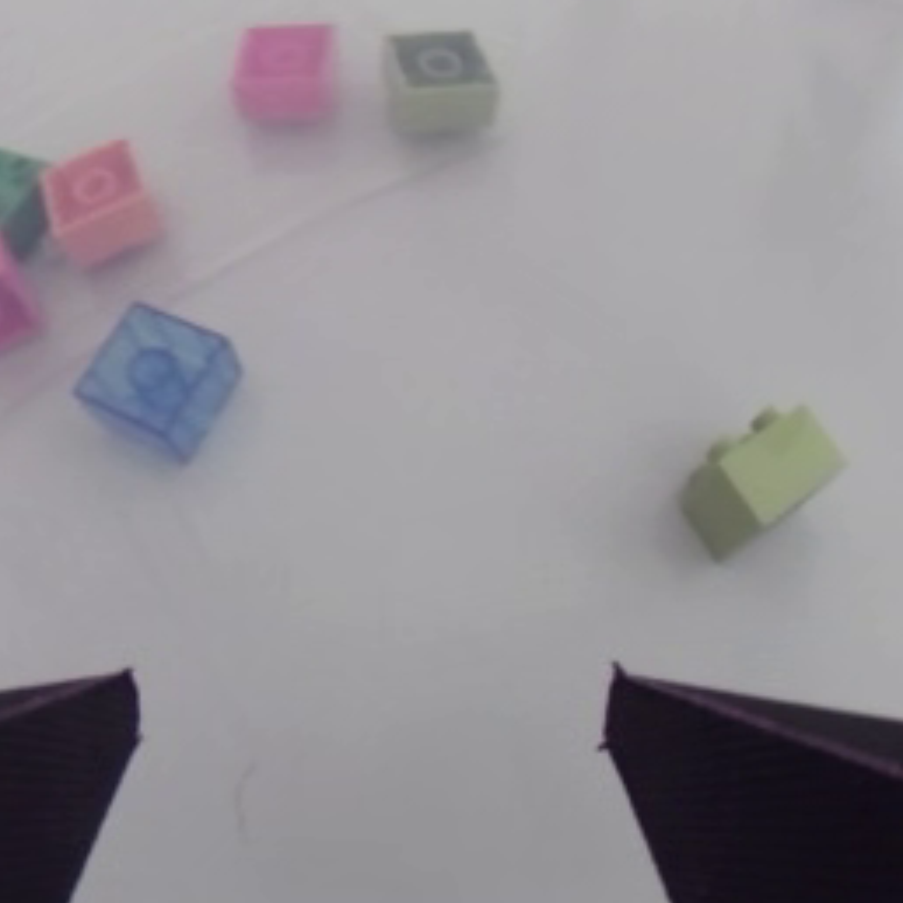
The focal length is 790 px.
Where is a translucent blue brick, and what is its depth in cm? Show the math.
Pixel: (159, 386)
Edges: (131, 429), (190, 326)
Apparent size = sqrt((190 - 131)^2 + (429 - 326)^2) = 119 px
True size ≈ 3.1 cm
Depth = focal length * true size / apparent size = 790 * 3.1 / 119 = 20.6 cm
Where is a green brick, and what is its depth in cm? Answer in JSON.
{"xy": [764, 474], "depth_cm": 17.0}
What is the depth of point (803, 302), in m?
0.22
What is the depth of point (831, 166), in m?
0.24
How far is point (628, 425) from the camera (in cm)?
20.9
